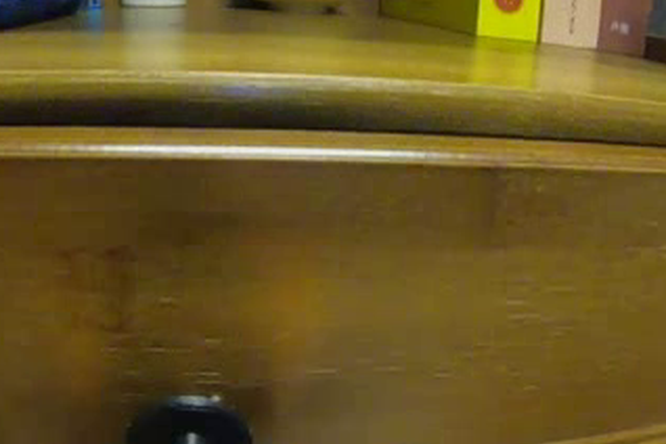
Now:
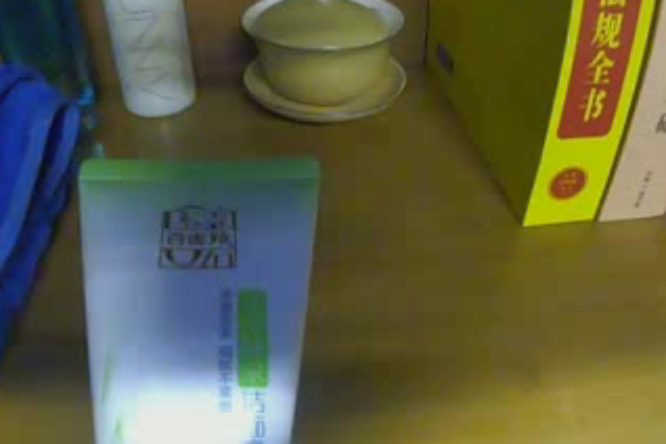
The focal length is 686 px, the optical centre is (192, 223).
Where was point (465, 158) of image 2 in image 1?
[421, 27]
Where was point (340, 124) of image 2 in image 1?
[313, 4]
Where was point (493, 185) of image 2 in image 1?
[447, 30]
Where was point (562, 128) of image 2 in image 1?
out of view
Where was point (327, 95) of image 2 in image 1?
out of view
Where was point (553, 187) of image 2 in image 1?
out of view
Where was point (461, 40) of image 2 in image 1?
out of view
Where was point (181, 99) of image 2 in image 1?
out of view
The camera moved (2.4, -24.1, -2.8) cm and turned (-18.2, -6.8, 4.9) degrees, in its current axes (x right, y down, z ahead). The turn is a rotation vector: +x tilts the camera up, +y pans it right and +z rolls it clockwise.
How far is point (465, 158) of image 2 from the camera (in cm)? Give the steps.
In image 1: (421, 27)
Lens distortion: too large to triangulate
Depth by eye: about 35.7 cm
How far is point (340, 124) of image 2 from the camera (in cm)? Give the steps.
In image 1: (313, 4)
Lens distortion: too large to triangulate
Depth by eye: about 39.7 cm
